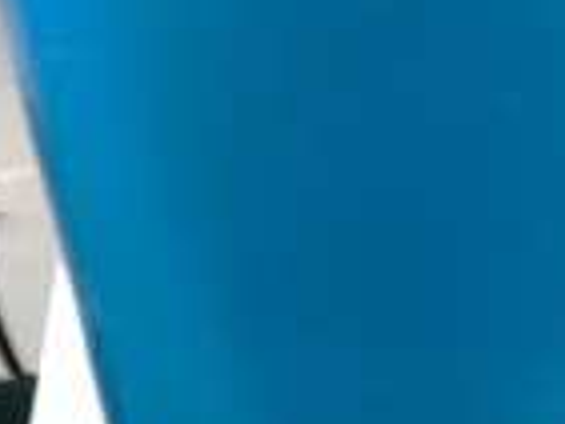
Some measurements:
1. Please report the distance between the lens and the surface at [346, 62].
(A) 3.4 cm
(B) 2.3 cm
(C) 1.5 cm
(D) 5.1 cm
D
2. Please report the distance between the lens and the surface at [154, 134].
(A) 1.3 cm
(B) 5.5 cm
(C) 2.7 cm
B
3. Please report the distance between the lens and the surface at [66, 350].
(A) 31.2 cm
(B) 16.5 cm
A
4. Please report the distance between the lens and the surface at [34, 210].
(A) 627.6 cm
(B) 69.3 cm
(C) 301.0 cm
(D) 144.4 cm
D
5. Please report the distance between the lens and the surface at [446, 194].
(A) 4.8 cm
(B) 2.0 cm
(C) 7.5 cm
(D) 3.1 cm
A
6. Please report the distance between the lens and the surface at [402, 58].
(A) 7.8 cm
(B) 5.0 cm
B
